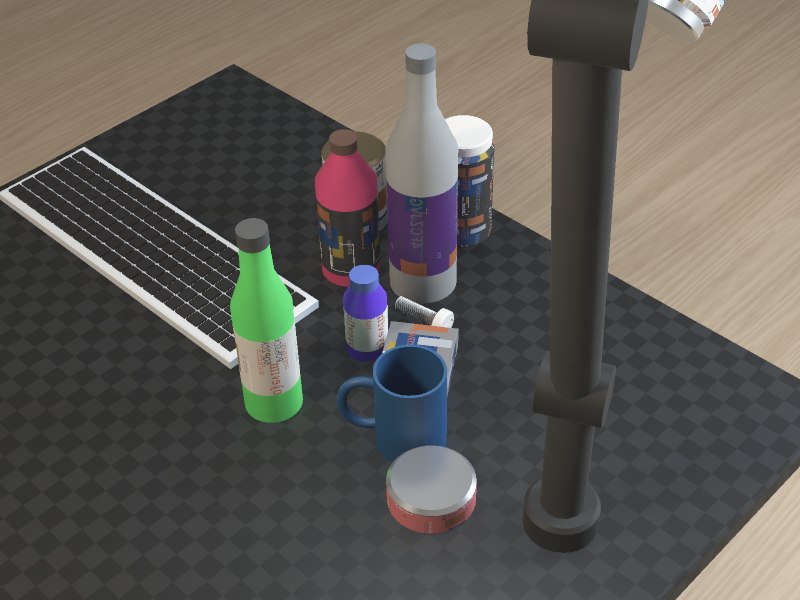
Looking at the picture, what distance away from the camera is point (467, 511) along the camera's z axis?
1176 mm

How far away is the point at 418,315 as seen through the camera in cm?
137.2

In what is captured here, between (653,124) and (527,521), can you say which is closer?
(527,521)

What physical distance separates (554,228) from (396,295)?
0.568 metres

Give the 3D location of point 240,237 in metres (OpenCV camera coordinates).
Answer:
(-0.144, -0.057, 1.142)

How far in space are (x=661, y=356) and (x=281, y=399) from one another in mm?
406

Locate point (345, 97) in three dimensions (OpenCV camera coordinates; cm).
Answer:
(-12.5, -46.3, 288.6)

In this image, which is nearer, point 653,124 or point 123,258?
point 123,258

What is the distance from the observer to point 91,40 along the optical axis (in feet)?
10.143

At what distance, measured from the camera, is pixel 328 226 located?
138.3cm

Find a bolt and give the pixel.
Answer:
(425, 313)

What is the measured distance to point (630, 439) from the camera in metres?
1.259

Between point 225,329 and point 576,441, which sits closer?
point 576,441

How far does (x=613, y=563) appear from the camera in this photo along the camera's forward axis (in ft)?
3.774

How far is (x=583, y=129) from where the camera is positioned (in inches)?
30.12

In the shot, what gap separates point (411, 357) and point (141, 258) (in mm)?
394

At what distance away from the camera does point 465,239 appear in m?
1.465

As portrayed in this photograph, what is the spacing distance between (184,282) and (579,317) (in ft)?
2.030
